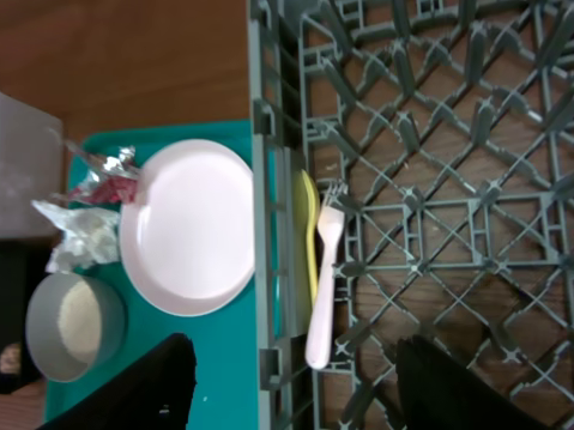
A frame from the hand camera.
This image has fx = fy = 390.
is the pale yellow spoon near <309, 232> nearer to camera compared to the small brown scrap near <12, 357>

Yes.

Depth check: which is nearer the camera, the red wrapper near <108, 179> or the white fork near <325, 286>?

The white fork.

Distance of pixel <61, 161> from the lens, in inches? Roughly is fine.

Around 21 inches.

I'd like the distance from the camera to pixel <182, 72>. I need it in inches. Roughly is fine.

Around 18 inches.

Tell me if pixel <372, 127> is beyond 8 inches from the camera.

Yes.

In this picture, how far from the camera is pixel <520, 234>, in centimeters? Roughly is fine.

Around 30 centimeters.

